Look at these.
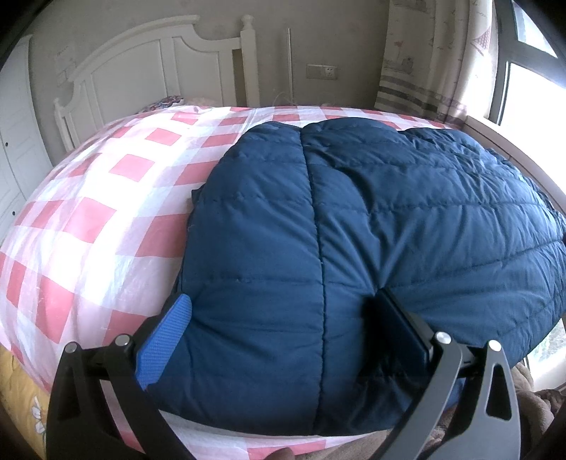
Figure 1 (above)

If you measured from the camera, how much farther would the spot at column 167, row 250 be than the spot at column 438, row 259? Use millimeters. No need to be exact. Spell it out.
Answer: fifty-eight millimetres
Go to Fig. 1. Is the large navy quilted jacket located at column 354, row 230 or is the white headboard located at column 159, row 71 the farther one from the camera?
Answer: the white headboard
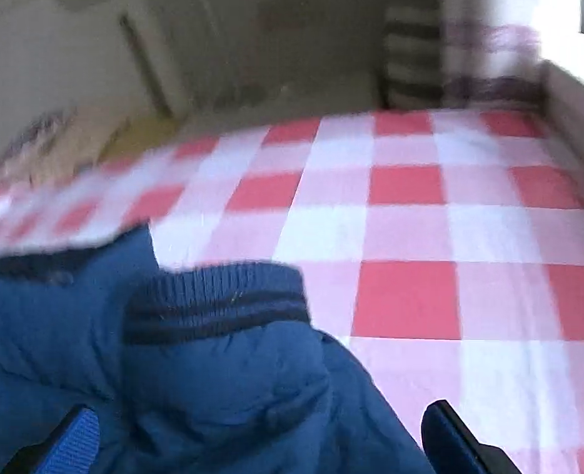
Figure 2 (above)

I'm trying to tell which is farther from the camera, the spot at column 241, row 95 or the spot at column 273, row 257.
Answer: the spot at column 241, row 95
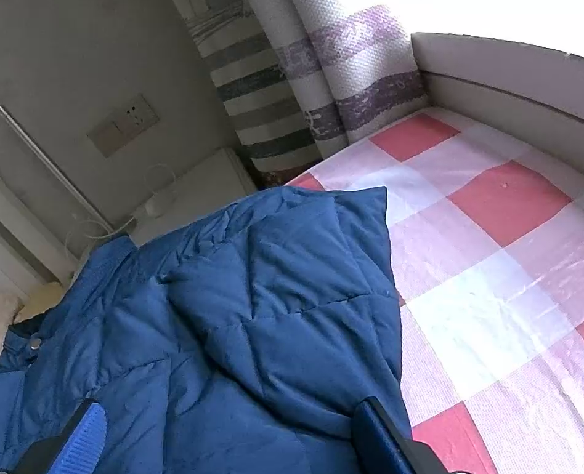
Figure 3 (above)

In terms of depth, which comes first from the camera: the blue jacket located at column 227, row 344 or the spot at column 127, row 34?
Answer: the blue jacket located at column 227, row 344
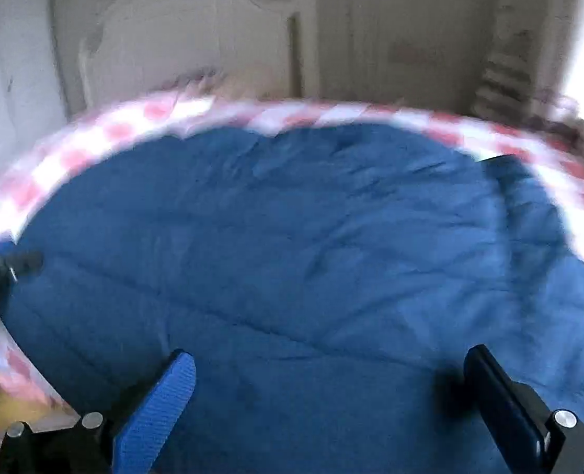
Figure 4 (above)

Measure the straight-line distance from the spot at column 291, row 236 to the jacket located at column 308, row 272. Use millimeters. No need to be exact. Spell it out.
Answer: twenty-eight millimetres
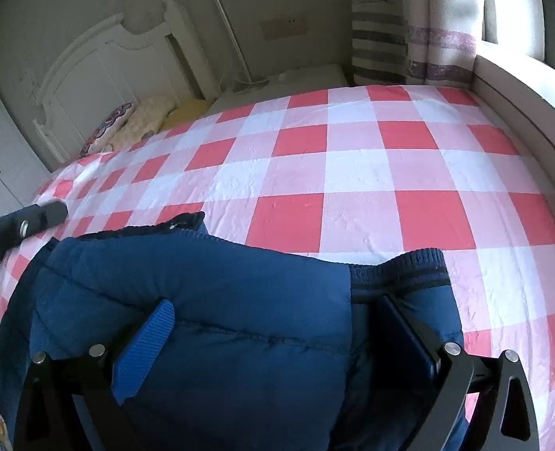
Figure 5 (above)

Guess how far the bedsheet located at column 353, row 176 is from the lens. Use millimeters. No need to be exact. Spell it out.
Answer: one hundred ninety-two millimetres
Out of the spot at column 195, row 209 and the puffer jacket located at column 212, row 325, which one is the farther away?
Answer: the spot at column 195, row 209
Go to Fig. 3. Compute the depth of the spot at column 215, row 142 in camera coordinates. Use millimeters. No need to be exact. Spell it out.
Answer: nine hundred thirty-five millimetres
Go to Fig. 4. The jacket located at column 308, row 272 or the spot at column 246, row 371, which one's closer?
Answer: the spot at column 246, row 371
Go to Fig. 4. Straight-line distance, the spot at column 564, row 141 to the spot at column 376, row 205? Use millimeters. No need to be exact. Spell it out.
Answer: five hundred thirty-four millimetres
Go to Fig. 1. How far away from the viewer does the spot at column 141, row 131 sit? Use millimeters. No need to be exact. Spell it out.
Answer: three hundred seventeen millimetres
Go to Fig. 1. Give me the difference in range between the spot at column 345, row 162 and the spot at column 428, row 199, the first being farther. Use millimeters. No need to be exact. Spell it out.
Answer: thirty-six millimetres
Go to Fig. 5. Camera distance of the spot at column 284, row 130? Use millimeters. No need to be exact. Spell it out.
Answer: two hundred sixty-six millimetres
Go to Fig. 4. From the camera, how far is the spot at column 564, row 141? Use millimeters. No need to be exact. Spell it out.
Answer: four hundred nineteen millimetres
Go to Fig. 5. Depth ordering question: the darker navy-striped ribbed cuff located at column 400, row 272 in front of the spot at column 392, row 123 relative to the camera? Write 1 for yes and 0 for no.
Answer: 1
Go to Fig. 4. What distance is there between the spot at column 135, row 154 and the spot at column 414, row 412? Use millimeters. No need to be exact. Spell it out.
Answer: three hundred seven millimetres
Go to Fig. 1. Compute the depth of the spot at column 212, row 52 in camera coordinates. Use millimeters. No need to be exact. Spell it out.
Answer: seven hundred eighty-seven millimetres
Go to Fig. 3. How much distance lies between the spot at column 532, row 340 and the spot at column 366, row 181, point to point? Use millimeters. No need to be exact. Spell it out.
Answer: one hundred fifty-seven millimetres
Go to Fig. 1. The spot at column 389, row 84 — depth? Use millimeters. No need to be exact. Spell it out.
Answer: seven hundred thirty-one millimetres
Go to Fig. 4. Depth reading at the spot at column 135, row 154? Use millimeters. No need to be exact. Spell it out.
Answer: two hundred eighty-three millimetres
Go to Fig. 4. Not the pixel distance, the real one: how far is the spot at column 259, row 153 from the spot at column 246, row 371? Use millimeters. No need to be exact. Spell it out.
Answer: one hundred seventy-seven millimetres
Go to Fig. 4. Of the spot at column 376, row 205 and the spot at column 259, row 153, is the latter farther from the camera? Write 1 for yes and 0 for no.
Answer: 1
